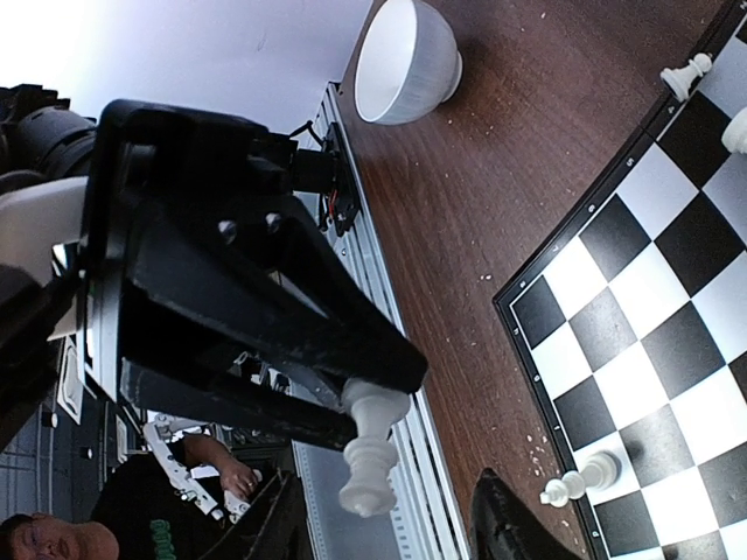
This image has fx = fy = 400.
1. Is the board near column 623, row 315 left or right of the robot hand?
Right for the board near column 623, row 315.
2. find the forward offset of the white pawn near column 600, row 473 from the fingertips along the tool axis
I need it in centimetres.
Estimated 3.9 centimetres.
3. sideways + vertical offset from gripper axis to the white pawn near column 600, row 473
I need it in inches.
It's 4.0 inches right and 2.3 inches down in the gripper's frame.
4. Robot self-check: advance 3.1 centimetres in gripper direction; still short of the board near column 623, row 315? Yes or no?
Yes.
